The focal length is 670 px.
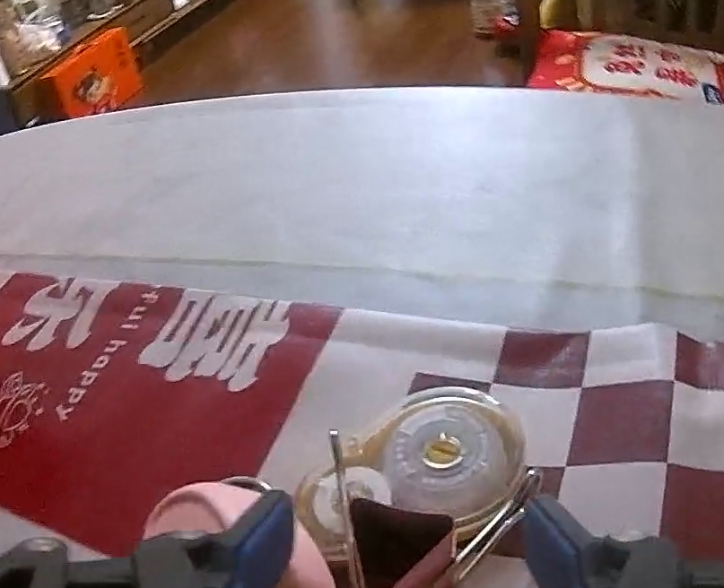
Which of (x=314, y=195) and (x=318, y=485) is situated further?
(x=314, y=195)

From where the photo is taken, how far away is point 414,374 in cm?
23.7

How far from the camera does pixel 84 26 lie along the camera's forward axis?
2.55 metres

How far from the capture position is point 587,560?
90mm

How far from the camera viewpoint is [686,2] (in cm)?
130.2

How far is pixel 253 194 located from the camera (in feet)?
1.17

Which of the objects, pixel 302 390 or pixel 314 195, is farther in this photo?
pixel 314 195

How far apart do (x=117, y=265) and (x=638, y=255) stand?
0.25 m

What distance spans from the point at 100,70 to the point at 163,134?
92.71 inches

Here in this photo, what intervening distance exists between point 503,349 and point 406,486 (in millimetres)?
72

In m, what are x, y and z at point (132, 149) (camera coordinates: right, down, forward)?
(-0.162, -0.103, 0.446)

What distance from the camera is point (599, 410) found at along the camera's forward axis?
0.659ft

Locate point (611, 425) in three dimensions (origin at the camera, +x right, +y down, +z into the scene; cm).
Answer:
(7.7, 4.0, 19.5)

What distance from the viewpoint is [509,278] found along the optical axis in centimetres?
26.8

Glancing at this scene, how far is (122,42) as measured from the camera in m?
2.55

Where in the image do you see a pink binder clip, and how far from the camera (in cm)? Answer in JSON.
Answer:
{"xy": [404, 574], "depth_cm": 13.3}

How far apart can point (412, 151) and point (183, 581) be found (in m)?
0.31

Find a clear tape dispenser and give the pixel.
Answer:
(447, 448)

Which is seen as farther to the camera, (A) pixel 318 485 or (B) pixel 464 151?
(B) pixel 464 151
